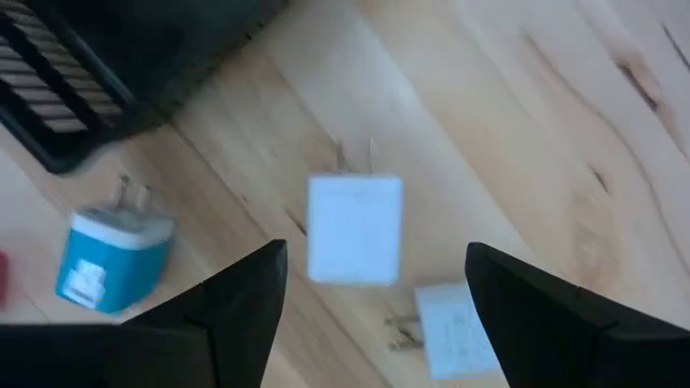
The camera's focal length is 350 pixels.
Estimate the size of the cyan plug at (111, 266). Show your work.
Actual span: about 5.3 cm
Edge pixels: (98, 310), (131, 201)
Span in the image = sqrt((131 - 98)^2 + (310 - 201)^2) = 114 px
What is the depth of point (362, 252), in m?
0.14
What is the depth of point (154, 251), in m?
0.15
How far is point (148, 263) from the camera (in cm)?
14.9
